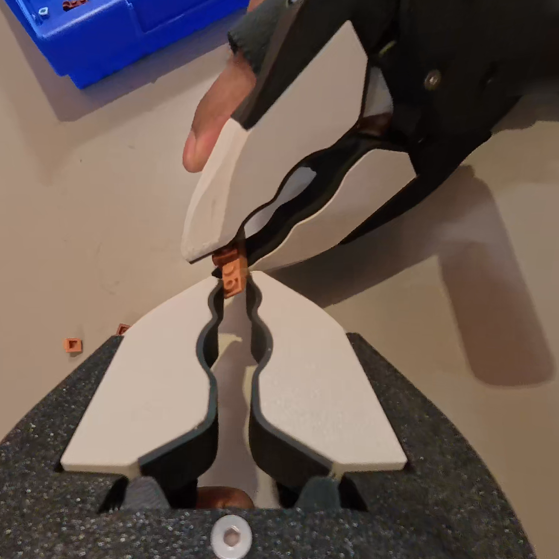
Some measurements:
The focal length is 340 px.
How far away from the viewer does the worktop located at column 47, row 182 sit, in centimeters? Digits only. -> 22.8
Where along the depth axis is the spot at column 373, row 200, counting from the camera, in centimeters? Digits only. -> 14.9
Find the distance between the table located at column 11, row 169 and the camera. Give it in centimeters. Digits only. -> 23.3
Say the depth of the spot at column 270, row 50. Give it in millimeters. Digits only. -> 107
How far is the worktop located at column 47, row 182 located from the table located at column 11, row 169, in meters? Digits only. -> 0.034
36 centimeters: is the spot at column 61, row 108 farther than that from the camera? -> no
